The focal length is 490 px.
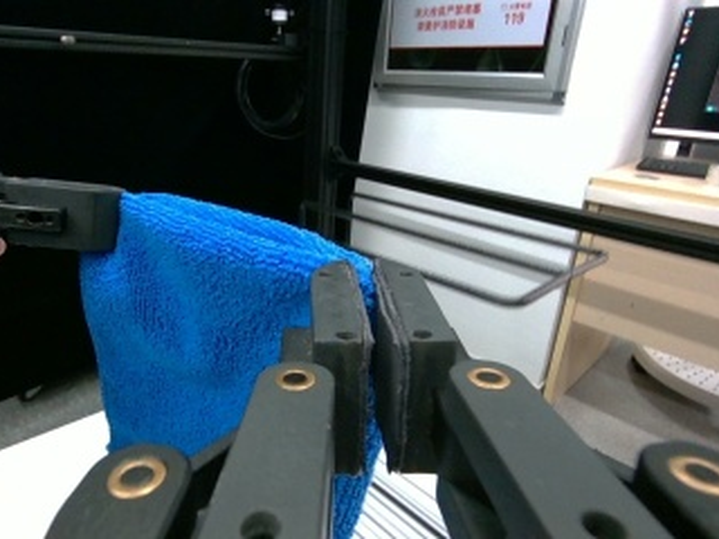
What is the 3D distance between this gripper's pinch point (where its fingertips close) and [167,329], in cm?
9.2

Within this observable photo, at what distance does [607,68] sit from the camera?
1.275 m

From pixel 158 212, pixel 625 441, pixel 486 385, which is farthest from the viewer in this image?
pixel 625 441

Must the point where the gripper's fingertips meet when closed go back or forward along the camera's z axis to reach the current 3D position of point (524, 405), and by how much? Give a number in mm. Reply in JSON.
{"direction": "back", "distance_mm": 45}

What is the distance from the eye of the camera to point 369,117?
5.646ft

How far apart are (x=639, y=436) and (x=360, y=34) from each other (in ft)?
4.607

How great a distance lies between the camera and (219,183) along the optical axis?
1.466 meters

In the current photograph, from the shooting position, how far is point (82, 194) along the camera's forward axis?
174 mm

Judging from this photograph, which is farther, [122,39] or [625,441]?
[625,441]

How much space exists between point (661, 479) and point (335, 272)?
0.250ft

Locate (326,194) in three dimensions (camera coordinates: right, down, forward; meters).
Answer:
(-0.104, -0.233, 1.512)

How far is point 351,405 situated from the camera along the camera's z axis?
0.080 m

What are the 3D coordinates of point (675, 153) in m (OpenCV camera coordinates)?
(0.958, -0.353, 1.568)

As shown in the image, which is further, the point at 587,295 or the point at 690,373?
the point at 690,373

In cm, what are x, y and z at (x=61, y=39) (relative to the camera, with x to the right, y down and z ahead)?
(-62.4, -48.3, 96.5)

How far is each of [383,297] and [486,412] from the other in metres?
0.041

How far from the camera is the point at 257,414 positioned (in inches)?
2.50

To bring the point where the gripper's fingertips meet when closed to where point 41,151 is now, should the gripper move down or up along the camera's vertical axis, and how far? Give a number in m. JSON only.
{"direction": "up", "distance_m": 0.285}

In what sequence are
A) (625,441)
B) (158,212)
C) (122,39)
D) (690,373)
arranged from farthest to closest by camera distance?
(690,373), (625,441), (122,39), (158,212)

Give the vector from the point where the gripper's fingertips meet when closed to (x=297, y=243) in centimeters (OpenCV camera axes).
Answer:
(-1.8, -1.6, 3.6)

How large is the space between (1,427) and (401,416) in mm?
1598

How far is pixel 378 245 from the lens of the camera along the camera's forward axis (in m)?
1.854

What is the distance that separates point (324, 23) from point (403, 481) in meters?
1.260

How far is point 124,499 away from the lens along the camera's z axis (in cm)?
5.0

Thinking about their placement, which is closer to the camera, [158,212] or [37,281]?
[158,212]

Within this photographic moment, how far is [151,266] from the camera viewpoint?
0.558 feet

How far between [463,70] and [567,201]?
1.562 feet
